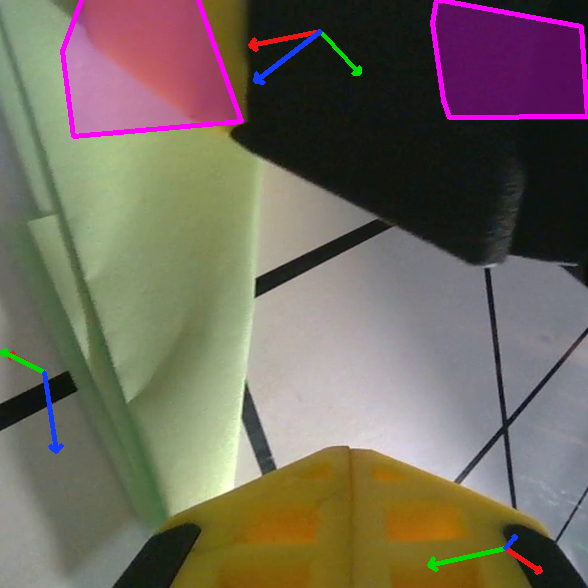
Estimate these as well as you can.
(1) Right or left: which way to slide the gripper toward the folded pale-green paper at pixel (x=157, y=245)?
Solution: left
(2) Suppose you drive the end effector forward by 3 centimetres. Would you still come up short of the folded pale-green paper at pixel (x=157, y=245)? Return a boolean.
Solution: False
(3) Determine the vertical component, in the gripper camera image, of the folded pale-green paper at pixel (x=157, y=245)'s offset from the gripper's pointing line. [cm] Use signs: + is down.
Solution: -4.2
